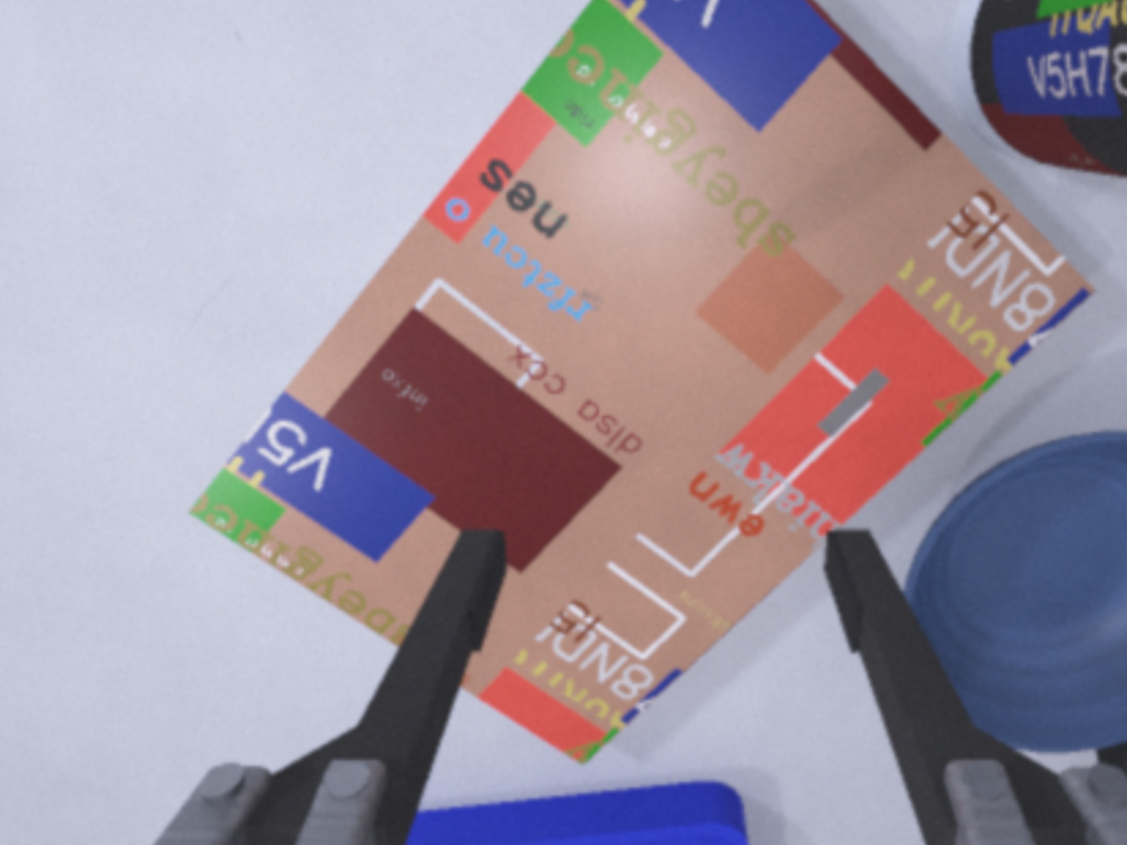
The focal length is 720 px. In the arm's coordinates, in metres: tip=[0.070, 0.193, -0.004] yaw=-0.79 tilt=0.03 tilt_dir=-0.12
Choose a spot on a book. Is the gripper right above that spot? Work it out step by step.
Book: pixel (649, 337)
Going straight down, the gripper lands at: (658, 384)
Gap right in the image ~ -0.004 m
Gap up in the image ~ 0.015 m
Image right, in the arm's axes = (cos(yaw), sin(yaw)) = (cos(-0.79), sin(-0.79)) = (0.704, -0.710)
Image up, in the arm's axes = (-sin(yaw), cos(yaw)) = (0.710, 0.704)
Move = gap right * image right + gap up * image up = -0.004 * (0.704, -0.710) + 0.015 * (0.710, 0.704) = (0.008, 0.013) m
New position = tip + move = (0.070, 0.193) + (0.008, 0.013) = (0.078, 0.206) m
Distance to move = sqrt(0.008**2 + 0.013**2) = 0.015 m
Lined up (within 0.02 m)? 0.015 < 0.02, so yes
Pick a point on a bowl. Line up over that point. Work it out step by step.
Bowl: pixel (1095, 586)
Going straight down, the gripper lands at: (658, 384)
Gap right in the image ~ 0.159 m
Gap up in the image ~ -0.086 m
Image right, in the arm's axes = (cos(yaw), sin(yaw)) = (cos(-0.79), sin(-0.79)) = (0.704, -0.710)
Image up, in the arm's axes = (-sin(yaw), cos(yaw)) = (0.710, 0.704)
Move = gap right * image right + gap up * image up = 0.159 * (0.704, -0.710) + (-0.086) * (0.710, 0.704) = (0.051, -0.173) m
New position = tip + move = (0.070, 0.193) + (0.051, -0.173) = (0.121, 0.020) m
Distance to move = sqrt(0.051**2 + (-0.173)**2) = 0.180 m
Lined up before moving (within 0.02 m)? 0.180 >= 0.02, so no
